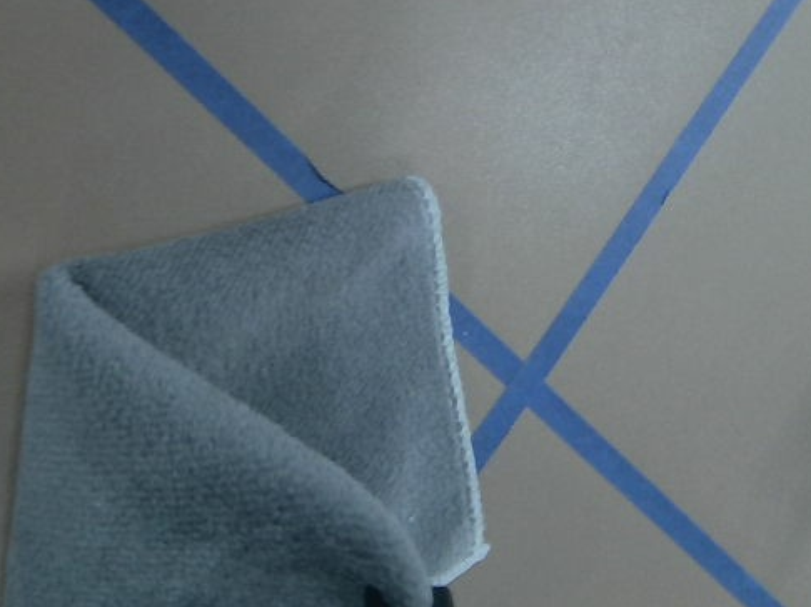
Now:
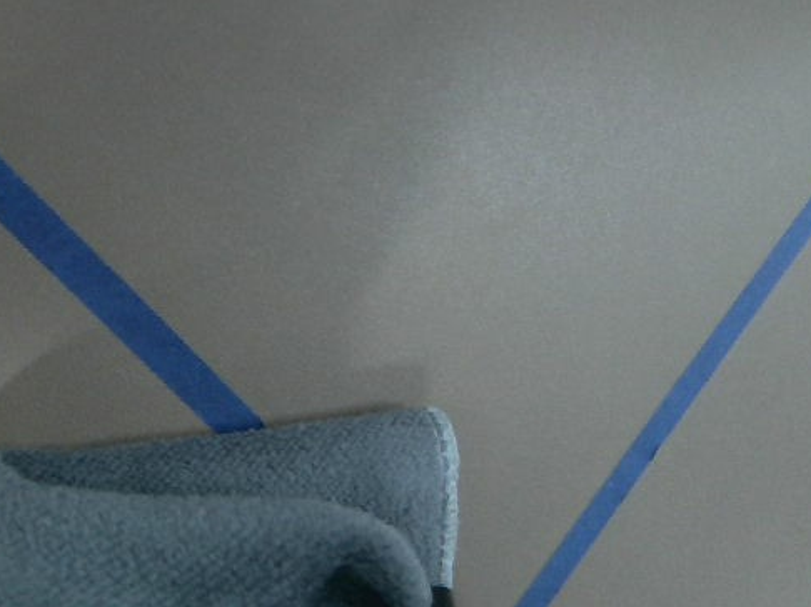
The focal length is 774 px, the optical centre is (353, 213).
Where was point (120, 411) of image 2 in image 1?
[157, 176]
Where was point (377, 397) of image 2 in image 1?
[387, 169]
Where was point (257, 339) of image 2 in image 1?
[272, 115]
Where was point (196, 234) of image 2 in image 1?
[208, 20]
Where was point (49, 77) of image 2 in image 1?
out of view
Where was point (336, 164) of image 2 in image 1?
out of view
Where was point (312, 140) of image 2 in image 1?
out of view
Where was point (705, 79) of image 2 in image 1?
out of view
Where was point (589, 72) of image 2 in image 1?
out of view
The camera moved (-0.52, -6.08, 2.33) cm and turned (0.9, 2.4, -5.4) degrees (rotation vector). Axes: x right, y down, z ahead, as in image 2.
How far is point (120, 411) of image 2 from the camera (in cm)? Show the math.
In image 1: (157, 176)
Lens distortion: small
Corrected for the turn = (157, 176) rotated by (-0.9, -2.4, 5.4) degrees = (126, 168)
Parallax in y = 168 - 411 = -243 px
Pixels from centre = 168 - 213 = -45 px
Depth = (focal length * move down - pixels from centre * move ahead) / parallax = (774 * (-6.08) - (-45) * 2.33) / (-243) = (-4705.92 - (-104.85)) / (-243) = -4601.07 / (-243) = 18.9 cm
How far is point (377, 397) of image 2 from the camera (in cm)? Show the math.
In image 1: (387, 169)
Lens distortion: small
Corrected for the turn = (387, 169) rotated by (-0.9, -2.4, 5.4) degrees = (358, 183)
Parallax in y = 183 - 397 = -214 px
Pixels from centre = 183 - 213 = -30 px
Depth = (focal length * move down - pixels from centre * move ahead) / parallax = (774 * (-6.08) - (-30) * 2.33) / (-214) = (-4705.92 - (-69.9)) / (-214) = -4636.02 / (-214) = 21.7 cm
